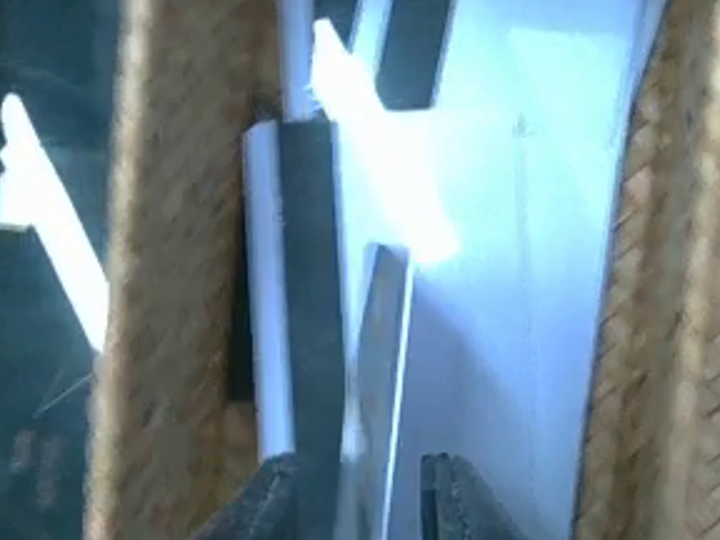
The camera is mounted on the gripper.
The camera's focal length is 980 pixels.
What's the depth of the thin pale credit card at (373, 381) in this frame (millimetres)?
193 millimetres
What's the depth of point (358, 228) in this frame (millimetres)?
194 millimetres
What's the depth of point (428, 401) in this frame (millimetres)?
192 millimetres
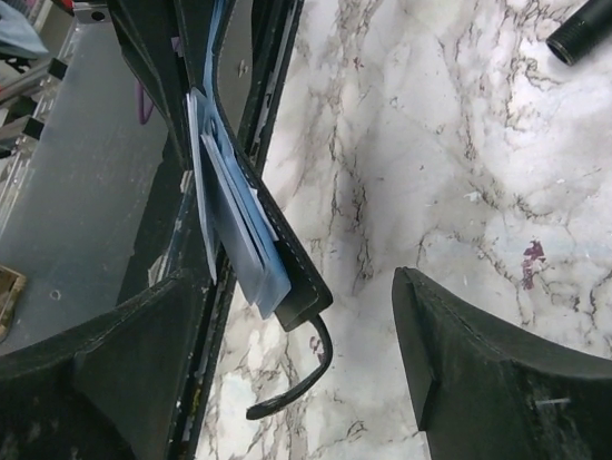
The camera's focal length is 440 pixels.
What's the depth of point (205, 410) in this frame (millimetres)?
321 millimetres
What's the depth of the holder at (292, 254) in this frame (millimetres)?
143 millimetres
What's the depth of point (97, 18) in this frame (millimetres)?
211 millimetres
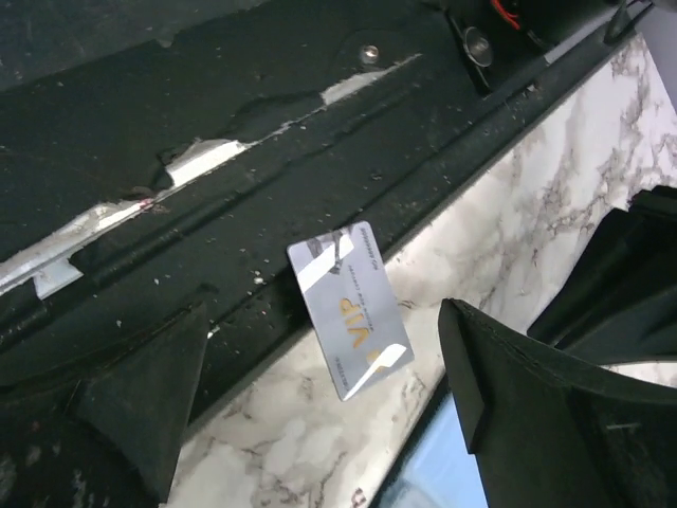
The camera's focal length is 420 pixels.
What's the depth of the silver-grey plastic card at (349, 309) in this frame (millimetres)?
224 millimetres
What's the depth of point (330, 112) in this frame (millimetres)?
234 millimetres
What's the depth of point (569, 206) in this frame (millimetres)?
350 millimetres
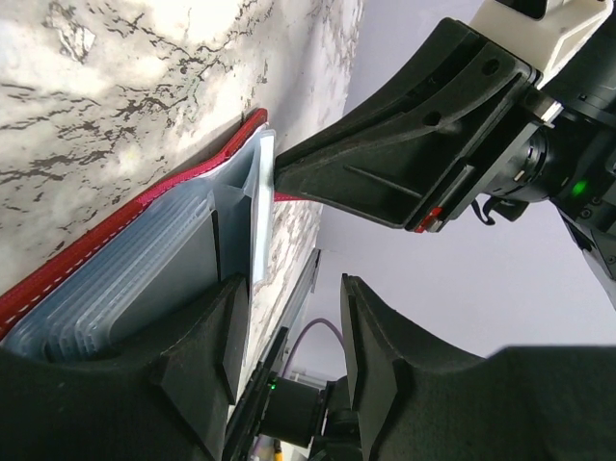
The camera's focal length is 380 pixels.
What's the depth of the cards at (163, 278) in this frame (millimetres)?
99 millimetres
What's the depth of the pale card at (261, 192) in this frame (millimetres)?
185 millimetres
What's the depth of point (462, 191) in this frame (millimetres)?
204 millimetres
